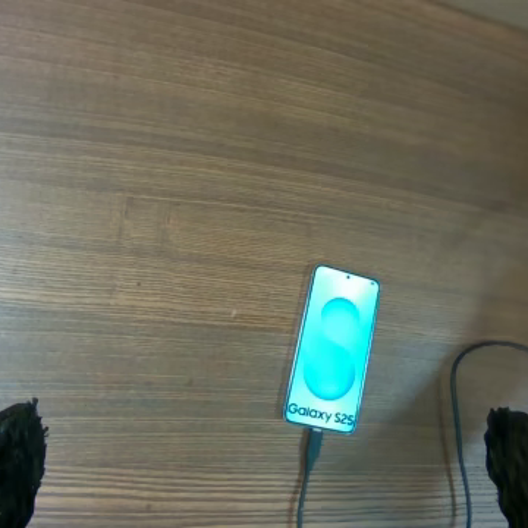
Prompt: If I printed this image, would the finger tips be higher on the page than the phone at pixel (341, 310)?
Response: No.

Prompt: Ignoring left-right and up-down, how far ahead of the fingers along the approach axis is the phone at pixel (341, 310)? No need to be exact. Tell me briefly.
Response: Roughly 12 in ahead of the tips.

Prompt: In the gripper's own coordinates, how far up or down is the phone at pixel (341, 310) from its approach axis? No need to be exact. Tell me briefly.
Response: It's 6 in down.

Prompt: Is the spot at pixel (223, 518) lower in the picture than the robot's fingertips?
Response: Yes.

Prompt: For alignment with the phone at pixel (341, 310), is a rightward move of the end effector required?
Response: Yes.

